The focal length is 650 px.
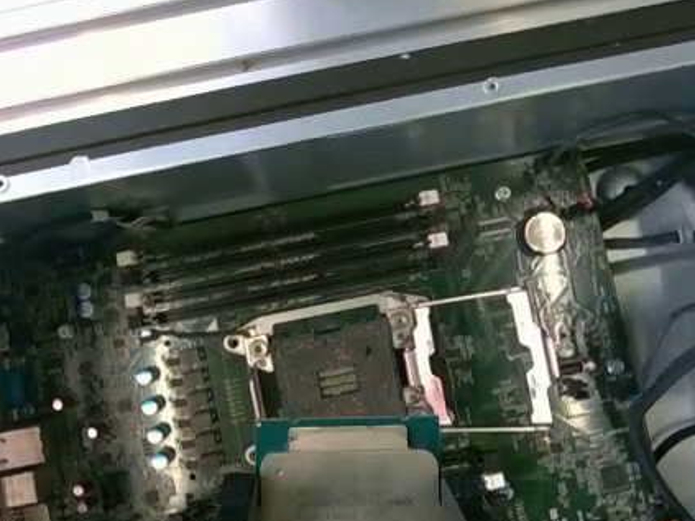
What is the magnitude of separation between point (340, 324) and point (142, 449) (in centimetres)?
11.5

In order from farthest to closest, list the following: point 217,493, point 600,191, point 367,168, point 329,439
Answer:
point 600,191
point 217,493
point 367,168
point 329,439

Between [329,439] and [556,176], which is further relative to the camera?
[556,176]

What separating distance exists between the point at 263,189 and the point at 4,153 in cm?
13.3

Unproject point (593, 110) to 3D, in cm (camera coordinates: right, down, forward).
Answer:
(9.9, -6.1, 26.8)

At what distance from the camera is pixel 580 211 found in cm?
32.9

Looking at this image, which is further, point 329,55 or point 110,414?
point 329,55

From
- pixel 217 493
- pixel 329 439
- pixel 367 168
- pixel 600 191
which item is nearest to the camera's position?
pixel 329 439

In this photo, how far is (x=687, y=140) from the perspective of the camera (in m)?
0.346

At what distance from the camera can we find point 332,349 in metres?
0.319

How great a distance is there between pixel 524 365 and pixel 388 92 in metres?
0.190

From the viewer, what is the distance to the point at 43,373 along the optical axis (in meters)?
0.315

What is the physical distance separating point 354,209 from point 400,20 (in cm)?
11.2

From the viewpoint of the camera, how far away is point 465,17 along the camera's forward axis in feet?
1.158

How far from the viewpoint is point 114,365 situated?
31.7 centimetres

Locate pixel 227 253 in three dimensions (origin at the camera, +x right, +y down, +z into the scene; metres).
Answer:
(-0.060, -0.003, 0.321)

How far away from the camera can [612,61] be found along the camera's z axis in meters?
0.182

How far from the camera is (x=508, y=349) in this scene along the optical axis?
325 mm

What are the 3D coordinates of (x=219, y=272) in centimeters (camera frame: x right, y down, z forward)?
(-6.4, 0.6, 32.1)

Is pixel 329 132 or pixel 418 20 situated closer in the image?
pixel 329 132

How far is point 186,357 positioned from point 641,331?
0.231m

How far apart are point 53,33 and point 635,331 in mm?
349

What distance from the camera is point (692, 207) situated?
34.9 centimetres
